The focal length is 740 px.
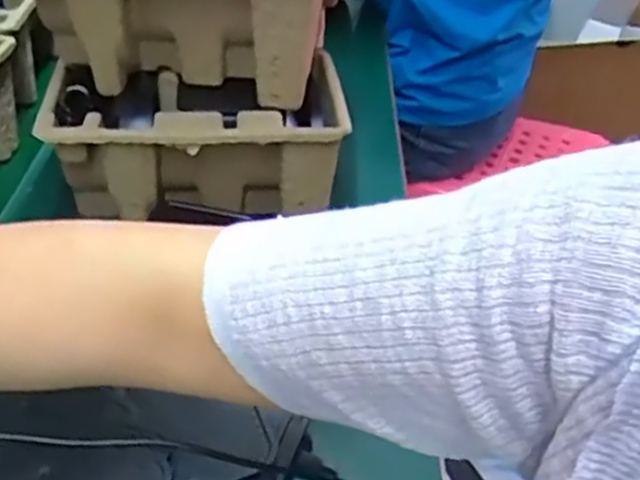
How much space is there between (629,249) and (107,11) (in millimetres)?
400

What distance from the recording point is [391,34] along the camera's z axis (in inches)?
40.74

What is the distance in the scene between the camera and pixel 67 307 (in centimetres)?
29.5

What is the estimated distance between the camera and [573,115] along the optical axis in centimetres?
157.5

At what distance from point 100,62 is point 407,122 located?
57.4 cm

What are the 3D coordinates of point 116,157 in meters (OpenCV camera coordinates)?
(-0.147, -0.060, 0.521)

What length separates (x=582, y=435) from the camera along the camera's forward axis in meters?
0.23

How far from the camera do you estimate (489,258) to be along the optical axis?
0.799ft

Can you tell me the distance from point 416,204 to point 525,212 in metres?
0.05

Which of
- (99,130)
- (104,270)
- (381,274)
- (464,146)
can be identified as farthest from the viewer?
(464,146)

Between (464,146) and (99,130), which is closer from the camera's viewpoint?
(99,130)

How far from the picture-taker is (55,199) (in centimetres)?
64.3

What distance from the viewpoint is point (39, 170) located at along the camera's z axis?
2.055ft

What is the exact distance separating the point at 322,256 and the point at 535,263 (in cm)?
7.6

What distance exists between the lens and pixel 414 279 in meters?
0.26

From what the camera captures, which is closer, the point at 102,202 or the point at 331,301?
the point at 331,301

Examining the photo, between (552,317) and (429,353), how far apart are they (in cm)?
4.3

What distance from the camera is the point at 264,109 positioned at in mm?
550

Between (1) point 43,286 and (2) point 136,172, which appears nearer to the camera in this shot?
(1) point 43,286

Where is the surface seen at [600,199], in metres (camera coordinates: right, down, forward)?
(0.083, -0.012, 0.233)

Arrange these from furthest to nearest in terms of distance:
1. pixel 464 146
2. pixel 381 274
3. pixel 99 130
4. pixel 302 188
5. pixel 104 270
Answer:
pixel 464 146
pixel 302 188
pixel 99 130
pixel 104 270
pixel 381 274

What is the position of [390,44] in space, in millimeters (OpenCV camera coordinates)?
(90, -260, 1016)

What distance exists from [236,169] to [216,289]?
29.0cm
